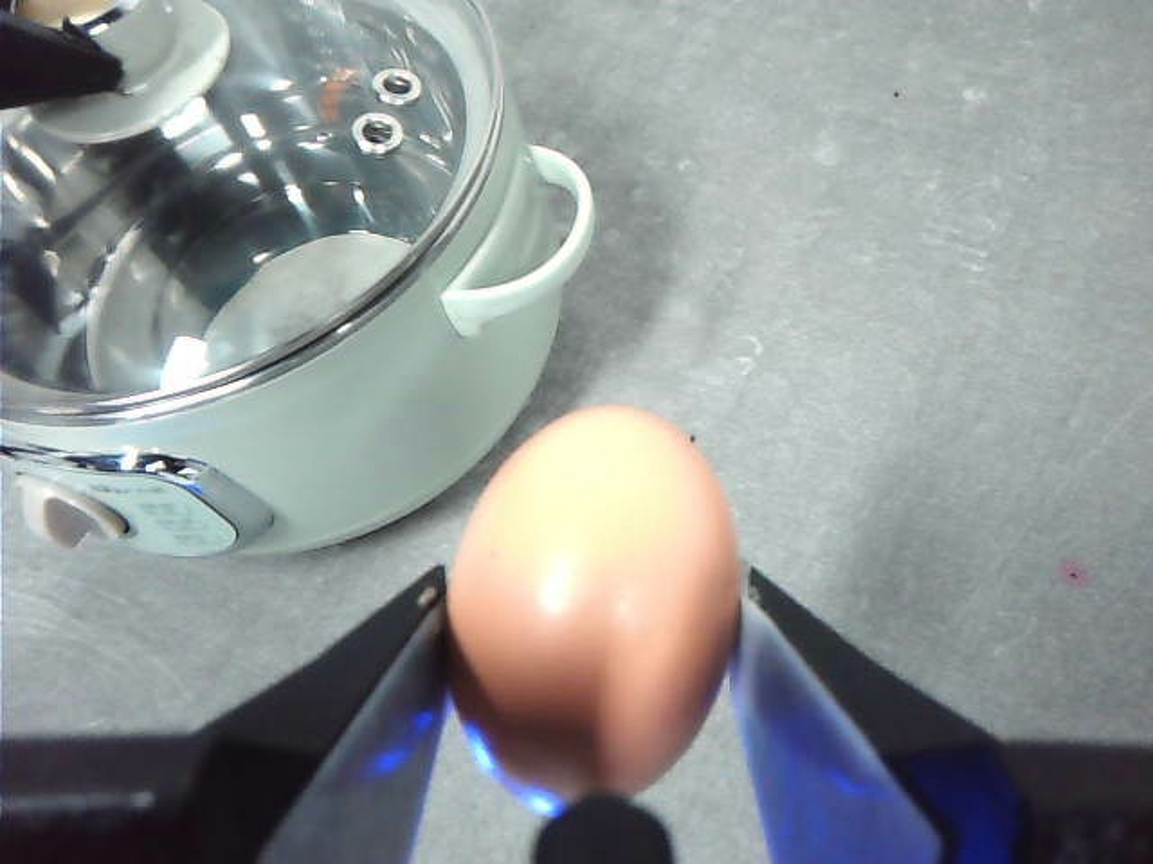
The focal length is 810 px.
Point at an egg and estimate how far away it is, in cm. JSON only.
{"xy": [595, 580], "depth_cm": 10.0}
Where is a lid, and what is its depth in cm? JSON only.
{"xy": [213, 211], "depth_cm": 41.3}
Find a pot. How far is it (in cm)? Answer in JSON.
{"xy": [285, 269], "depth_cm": 41.5}
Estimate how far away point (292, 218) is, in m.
0.420
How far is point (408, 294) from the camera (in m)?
0.259
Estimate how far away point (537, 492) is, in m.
0.110
